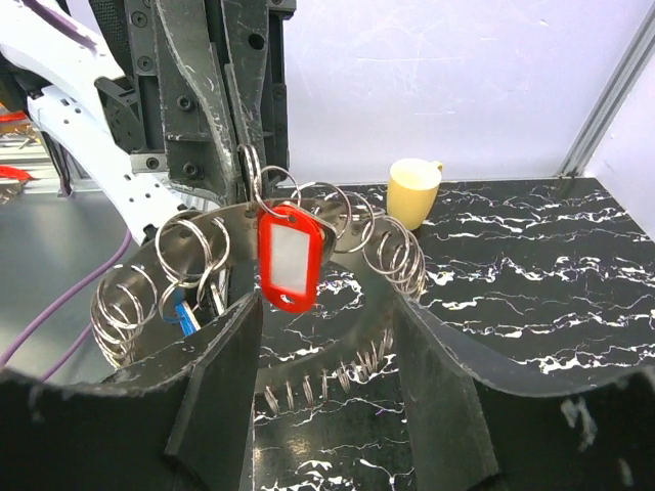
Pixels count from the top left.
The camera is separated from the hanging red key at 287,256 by 13.4 centimetres.
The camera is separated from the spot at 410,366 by 11.3 centimetres.
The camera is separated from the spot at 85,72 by 33.7 centimetres.
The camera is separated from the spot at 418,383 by 10.4 centimetres.
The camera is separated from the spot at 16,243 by 63.2 centimetres.
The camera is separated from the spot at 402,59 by 67.5 centimetres.
